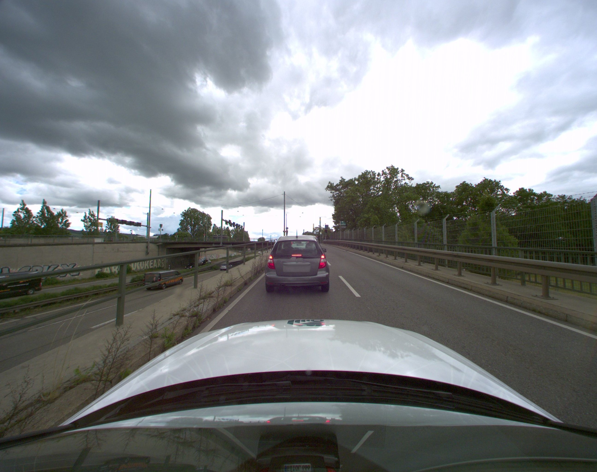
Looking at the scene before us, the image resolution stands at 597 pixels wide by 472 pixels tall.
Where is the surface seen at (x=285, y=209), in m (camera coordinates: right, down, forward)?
(-4.03, -5.65, 51.50)

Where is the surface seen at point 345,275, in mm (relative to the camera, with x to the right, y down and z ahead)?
(1655, 1566, 8573)

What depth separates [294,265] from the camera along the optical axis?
597 centimetres

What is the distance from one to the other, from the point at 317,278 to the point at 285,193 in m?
47.4

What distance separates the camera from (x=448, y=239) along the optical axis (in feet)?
31.4

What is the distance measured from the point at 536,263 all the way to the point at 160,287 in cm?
2858

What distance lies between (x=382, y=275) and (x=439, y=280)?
1.90 meters

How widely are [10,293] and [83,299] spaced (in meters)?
9.56

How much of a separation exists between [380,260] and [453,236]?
15.8 feet

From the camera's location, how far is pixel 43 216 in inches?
1769

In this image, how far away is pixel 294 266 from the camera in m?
5.86

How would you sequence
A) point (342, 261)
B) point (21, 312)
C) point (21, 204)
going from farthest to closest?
point (21, 204)
point (21, 312)
point (342, 261)

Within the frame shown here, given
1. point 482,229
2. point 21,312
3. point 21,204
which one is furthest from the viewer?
point 21,204

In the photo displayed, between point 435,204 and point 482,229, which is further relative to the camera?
point 435,204

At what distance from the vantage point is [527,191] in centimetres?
5735

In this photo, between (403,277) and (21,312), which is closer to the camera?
(403,277)

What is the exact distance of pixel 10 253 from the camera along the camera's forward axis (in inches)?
1030

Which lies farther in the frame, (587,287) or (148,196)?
(148,196)

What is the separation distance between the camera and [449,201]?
55272 millimetres

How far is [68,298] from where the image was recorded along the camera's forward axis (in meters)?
18.5

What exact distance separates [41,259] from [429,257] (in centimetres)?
4464

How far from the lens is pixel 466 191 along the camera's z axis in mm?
61102

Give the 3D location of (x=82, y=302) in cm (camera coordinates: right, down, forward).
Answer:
(-1864, 567, 1892)
